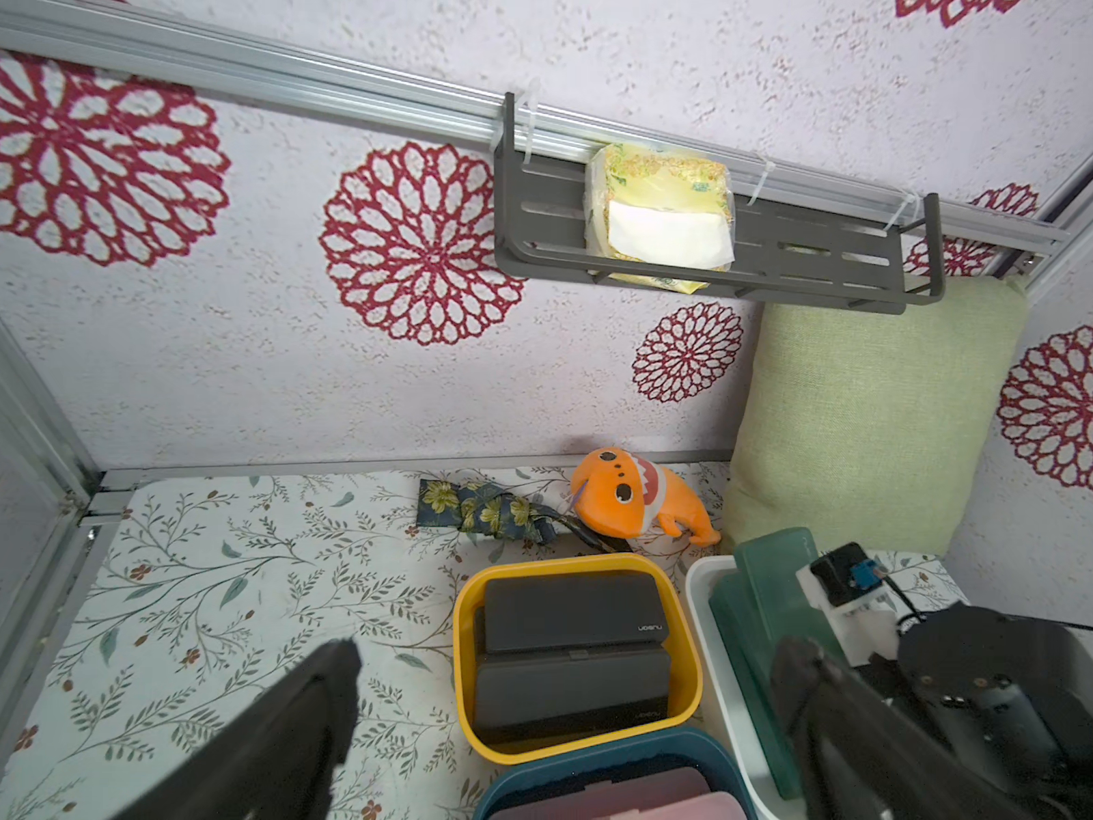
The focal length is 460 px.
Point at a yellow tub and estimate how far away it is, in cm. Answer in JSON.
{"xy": [686, 664], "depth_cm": 47.6}
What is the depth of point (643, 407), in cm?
69.1
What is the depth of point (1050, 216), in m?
0.636
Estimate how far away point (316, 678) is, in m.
0.081
